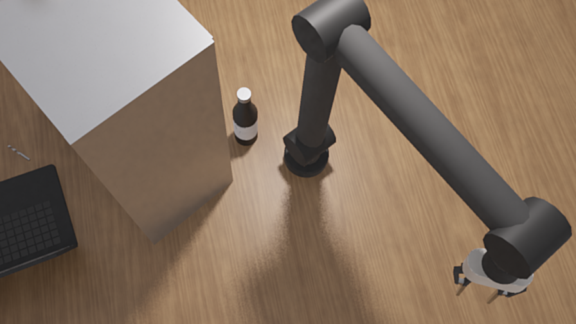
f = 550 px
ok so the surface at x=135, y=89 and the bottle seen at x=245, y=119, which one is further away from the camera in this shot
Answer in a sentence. For the surface at x=135, y=89 versus the bottle seen at x=245, y=119, the deeper object is the bottle seen at x=245, y=119.
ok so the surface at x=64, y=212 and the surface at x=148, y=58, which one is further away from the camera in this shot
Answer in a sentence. For the surface at x=64, y=212 versus the surface at x=148, y=58, the deeper object is the surface at x=64, y=212.
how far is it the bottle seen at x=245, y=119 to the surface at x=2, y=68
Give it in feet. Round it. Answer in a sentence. The distance separating the bottle seen at x=245, y=119 and the surface at x=2, y=68 is roughly 2 ft.
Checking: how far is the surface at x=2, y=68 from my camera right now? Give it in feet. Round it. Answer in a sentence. The distance between the lens and the surface at x=2, y=68 is 5 ft.
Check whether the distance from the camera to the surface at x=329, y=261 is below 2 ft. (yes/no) no
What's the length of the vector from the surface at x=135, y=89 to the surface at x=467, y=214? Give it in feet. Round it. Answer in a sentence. The distance of the surface at x=135, y=89 from the surface at x=467, y=214 is about 3 ft.
